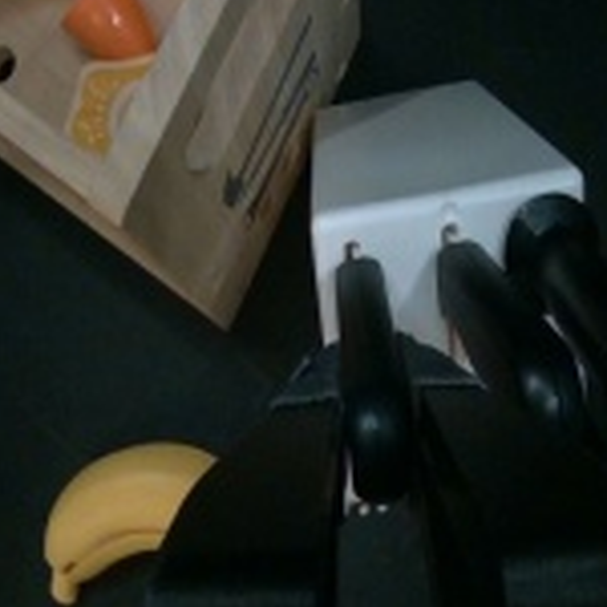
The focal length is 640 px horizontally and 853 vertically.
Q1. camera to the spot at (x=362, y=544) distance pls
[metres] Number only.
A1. 0.270

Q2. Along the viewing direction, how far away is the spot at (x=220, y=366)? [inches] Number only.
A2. 11.4

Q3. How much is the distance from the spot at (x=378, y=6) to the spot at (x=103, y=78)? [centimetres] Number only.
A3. 13.2

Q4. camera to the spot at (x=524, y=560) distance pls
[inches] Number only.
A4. 2.8

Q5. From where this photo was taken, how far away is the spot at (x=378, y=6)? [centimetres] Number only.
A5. 30.8

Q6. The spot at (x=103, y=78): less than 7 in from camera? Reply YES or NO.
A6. NO

